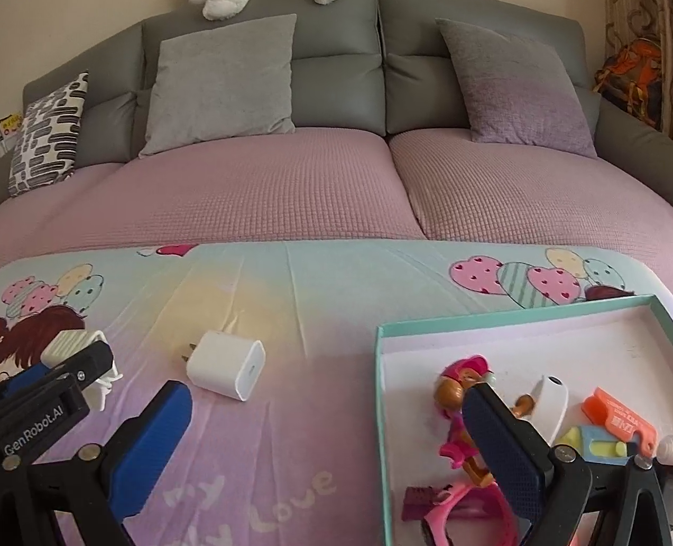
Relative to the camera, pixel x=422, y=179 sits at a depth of 21.1 in.
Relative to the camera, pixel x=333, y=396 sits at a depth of 7.9 in.
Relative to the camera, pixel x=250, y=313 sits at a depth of 10.3 in.
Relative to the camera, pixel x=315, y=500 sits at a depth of 5.8 in.
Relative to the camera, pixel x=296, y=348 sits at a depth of 9.2 in.
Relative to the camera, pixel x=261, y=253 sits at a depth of 13.0 in.
